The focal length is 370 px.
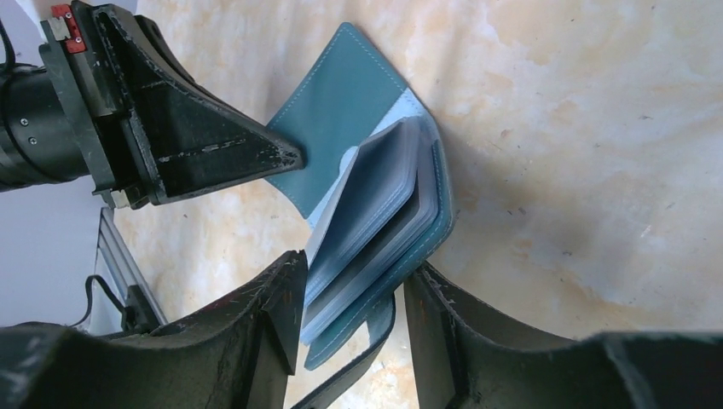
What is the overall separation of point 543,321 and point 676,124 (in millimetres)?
79

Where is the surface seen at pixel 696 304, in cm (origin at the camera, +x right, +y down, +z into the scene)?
(10.0, 2.9, 10.9)

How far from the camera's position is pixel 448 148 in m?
0.166

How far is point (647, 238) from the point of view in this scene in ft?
0.383

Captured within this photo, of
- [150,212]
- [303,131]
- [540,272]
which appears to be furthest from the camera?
[150,212]

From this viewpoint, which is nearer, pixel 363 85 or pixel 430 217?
pixel 430 217

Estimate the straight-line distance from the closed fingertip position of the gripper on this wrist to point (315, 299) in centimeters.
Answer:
2.3

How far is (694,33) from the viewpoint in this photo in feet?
0.357

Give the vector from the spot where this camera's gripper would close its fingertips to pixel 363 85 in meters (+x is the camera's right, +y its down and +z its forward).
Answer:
(0.005, -0.086, 0.050)

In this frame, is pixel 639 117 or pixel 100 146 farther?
pixel 100 146

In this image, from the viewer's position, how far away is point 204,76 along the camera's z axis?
0.342 m

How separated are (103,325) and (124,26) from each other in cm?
57.2

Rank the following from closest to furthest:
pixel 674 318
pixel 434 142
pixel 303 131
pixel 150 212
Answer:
1. pixel 674 318
2. pixel 434 142
3. pixel 303 131
4. pixel 150 212

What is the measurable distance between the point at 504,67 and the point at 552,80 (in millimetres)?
21

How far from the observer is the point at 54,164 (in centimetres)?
19.3

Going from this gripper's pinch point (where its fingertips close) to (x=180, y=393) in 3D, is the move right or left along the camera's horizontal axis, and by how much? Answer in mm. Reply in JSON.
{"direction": "left", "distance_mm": 21}

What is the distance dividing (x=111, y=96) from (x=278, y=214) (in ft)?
0.391

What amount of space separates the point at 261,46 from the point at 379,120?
138mm

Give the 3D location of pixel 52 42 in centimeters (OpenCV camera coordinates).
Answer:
(-13.9, -7.4, 16.3)

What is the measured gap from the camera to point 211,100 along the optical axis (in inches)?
8.05

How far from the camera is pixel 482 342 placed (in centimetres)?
6.1

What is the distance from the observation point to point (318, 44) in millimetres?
228

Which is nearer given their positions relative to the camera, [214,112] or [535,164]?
[535,164]

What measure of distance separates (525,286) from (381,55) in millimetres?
132

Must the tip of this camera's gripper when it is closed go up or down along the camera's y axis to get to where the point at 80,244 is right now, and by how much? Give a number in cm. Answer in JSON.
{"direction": "down", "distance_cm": 4.4}

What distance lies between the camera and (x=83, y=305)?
65.8cm

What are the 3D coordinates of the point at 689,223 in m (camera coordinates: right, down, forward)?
(0.099, 0.005, 0.110)
